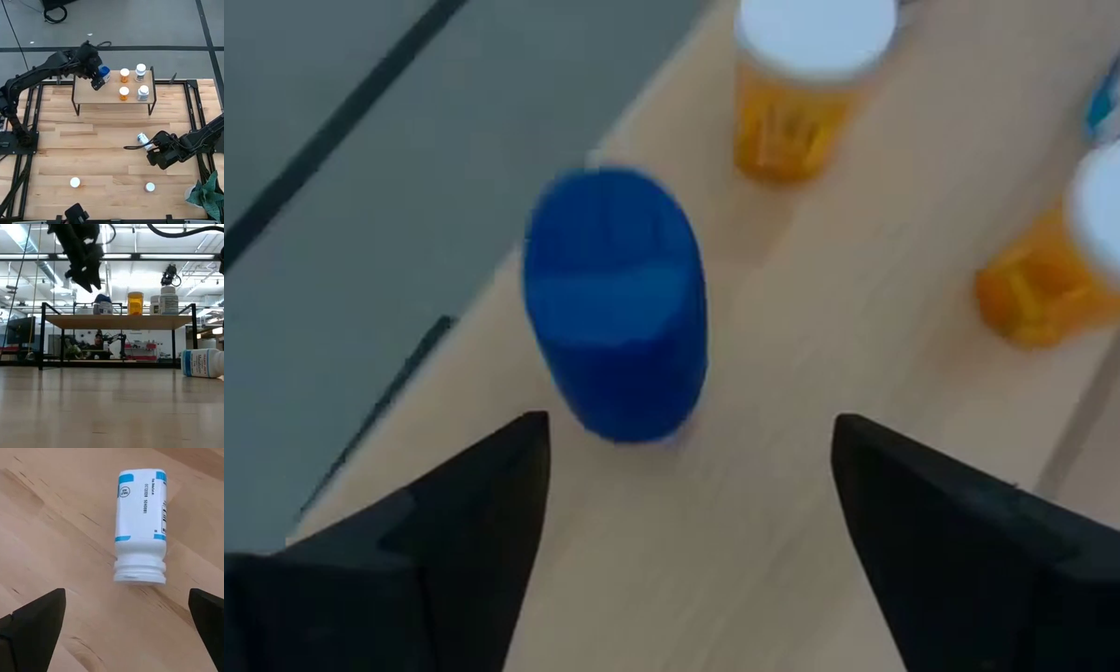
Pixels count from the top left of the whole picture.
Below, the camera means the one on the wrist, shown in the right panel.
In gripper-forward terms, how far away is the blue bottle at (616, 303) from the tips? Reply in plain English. 2.1 centimetres.
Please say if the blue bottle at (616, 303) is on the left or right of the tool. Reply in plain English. I'm going with left.
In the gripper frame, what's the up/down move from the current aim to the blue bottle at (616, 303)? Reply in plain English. Estimate: 2.1 centimetres up.
